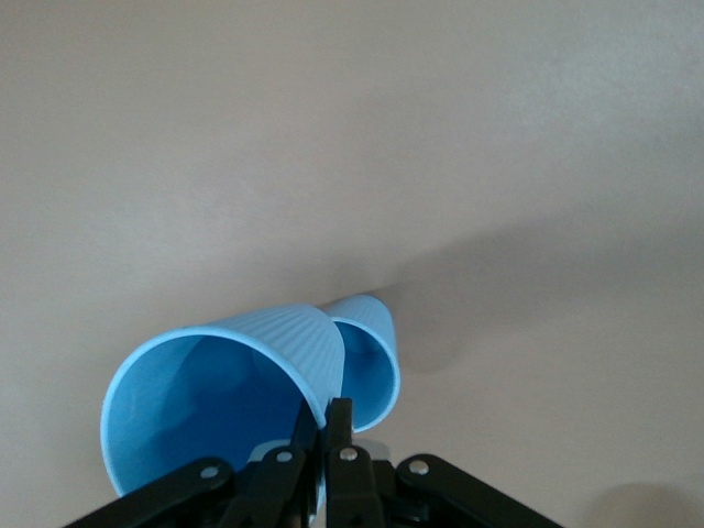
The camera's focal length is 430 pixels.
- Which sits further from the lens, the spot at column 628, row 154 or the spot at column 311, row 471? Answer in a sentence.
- It would be the spot at column 628, row 154.
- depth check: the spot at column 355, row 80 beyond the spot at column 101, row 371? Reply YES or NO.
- NO
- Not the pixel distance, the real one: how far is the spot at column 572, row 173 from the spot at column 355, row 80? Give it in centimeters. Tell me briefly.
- Roughly 18.5 centimeters in a straight line.
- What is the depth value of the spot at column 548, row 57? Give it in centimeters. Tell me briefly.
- Looks like 31.3 centimeters.
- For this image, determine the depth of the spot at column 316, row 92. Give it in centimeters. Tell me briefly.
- Estimated at 34.9 centimeters.
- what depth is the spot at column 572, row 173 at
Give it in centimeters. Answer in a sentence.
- The camera is 32.7 centimeters from the spot at column 572, row 173.
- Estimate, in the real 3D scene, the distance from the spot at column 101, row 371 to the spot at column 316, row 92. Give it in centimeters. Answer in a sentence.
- It comes to 36.3 centimeters.
